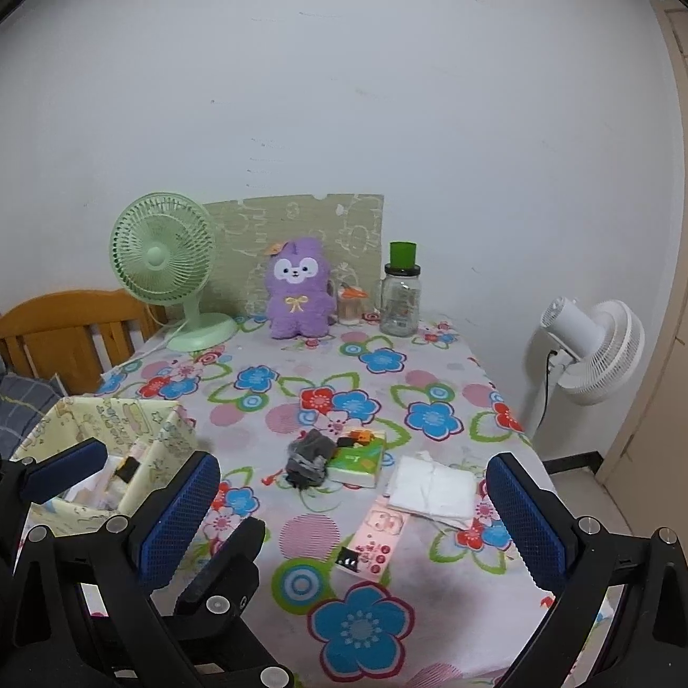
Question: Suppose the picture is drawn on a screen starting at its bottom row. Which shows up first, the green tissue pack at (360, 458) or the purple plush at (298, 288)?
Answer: The green tissue pack.

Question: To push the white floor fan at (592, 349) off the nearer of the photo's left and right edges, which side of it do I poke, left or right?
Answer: Left.

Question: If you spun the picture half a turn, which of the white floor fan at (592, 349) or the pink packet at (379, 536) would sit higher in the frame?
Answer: The pink packet.

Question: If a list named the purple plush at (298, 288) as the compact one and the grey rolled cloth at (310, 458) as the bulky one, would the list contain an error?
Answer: Yes.

